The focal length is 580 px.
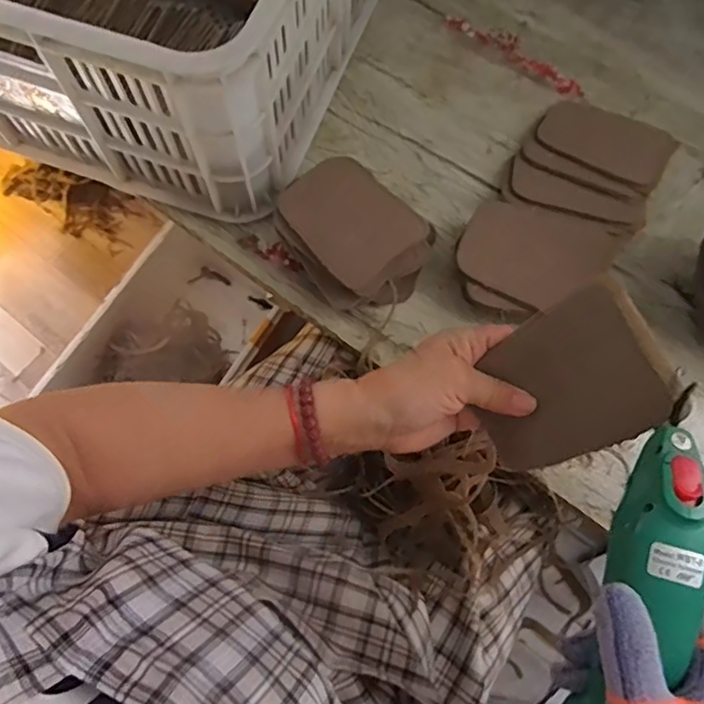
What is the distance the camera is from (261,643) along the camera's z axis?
0.887 ft

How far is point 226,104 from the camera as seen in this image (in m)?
0.415

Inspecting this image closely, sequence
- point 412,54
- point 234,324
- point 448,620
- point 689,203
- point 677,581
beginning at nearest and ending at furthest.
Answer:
point 677,581, point 448,620, point 689,203, point 412,54, point 234,324

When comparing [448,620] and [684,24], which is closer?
[448,620]

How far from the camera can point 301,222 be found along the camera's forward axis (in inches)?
19.56

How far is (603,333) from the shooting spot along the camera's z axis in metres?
0.339

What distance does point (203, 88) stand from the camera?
0.398 meters

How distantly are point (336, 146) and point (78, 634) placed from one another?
0.503 meters

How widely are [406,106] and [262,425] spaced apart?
413 millimetres

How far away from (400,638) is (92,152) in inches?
19.37

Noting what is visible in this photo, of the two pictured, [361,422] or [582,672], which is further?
[361,422]

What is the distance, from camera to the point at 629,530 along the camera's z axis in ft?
0.963

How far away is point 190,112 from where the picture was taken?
1.408 ft

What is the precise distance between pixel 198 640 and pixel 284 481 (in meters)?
0.259

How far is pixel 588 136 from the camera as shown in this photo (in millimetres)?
586

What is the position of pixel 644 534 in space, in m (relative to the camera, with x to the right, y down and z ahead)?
(0.142, 0.089, 0.283)

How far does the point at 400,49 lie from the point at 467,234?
0.266m

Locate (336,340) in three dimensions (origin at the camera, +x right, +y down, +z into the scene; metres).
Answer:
(-0.014, -0.011, 0.537)

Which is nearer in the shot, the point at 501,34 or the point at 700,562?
the point at 700,562

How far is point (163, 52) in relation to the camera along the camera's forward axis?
0.374m

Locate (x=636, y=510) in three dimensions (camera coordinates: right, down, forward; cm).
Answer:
(14.4, 8.0, 29.5)

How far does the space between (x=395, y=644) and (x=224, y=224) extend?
0.391 metres

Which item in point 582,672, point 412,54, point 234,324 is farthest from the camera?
point 234,324
